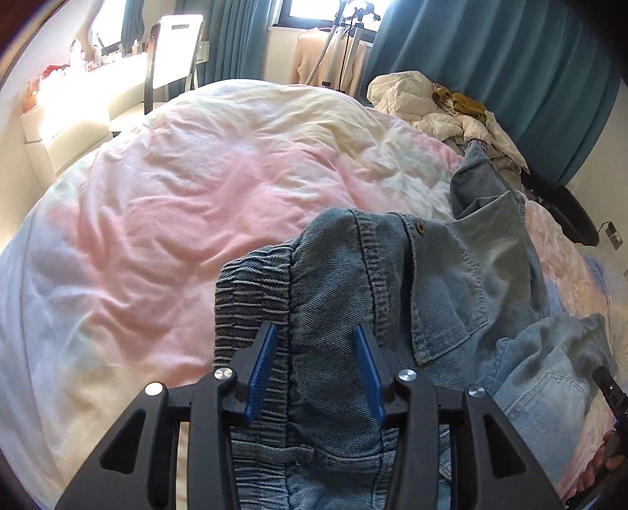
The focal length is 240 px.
the jeans near x=353, y=283 distance from viewpoint (cm)	13.2
the duvet near x=156, y=195 depth value (cm)	19.2
the point at x=277, y=427 depth (from camera) (cm)	9.9
the point at x=179, y=394 z distance from camera (cm)	6.8
distance from the duvet near x=156, y=195 to the jeans near x=353, y=283 (cm)	20.2
dist the point at x=163, y=155 to the point at x=230, y=141 (cm)	9.4
more distant of the point at x=230, y=141 / the point at x=346, y=455	point at x=230, y=141
camera-to-point at x=248, y=452 distance (cm)	9.0
